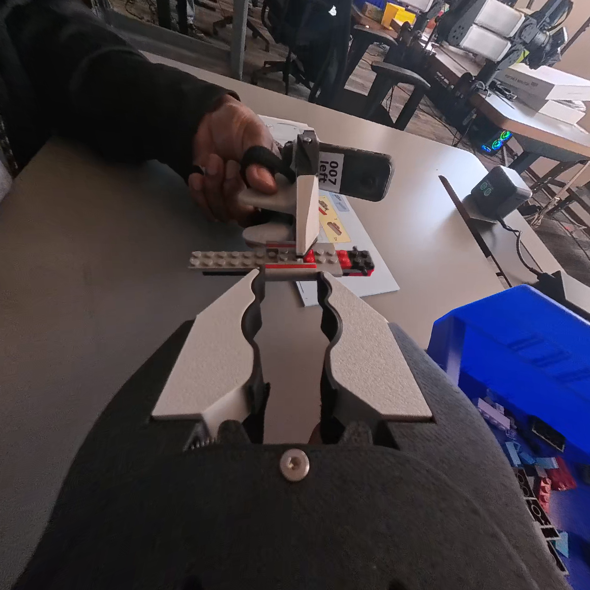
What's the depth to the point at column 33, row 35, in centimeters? 21.8 cm
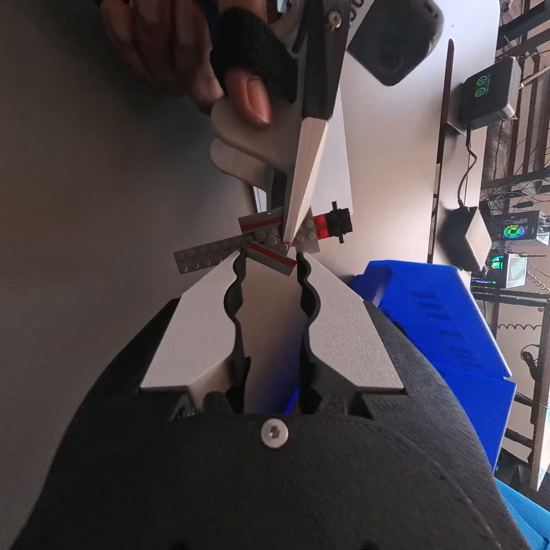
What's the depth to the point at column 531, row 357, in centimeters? 182.2 cm
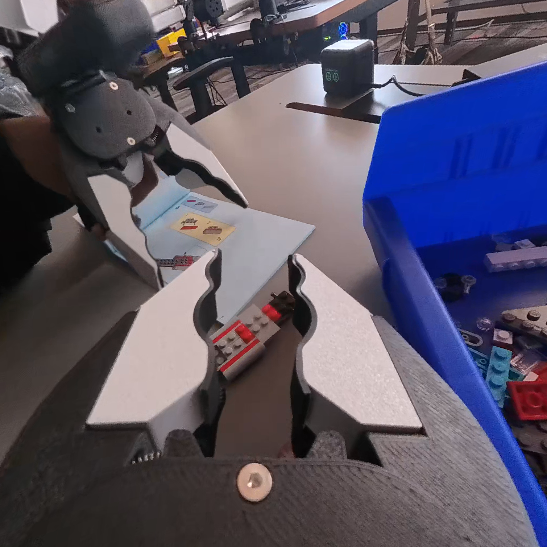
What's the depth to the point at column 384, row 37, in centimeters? 382.5 cm
